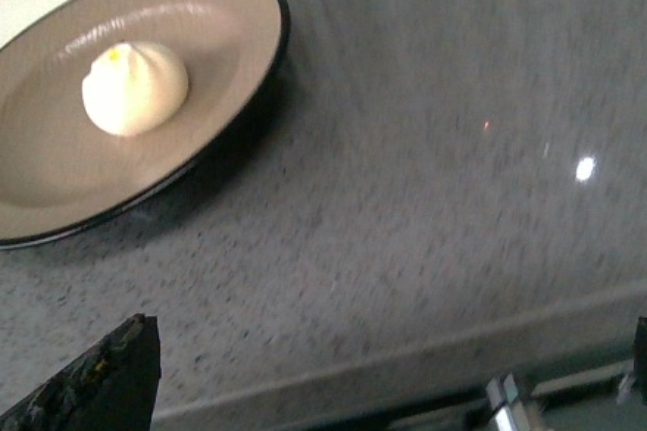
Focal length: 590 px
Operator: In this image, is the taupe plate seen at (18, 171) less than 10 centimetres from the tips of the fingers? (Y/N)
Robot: N
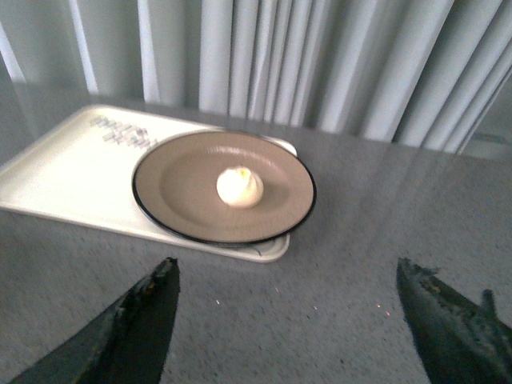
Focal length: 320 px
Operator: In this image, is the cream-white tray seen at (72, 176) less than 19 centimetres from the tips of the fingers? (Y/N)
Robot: N
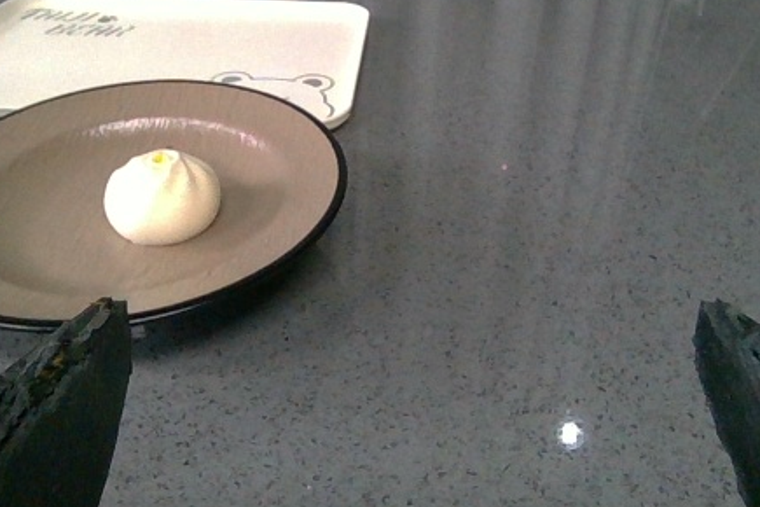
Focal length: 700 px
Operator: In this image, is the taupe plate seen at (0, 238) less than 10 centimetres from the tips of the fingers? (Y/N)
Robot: N
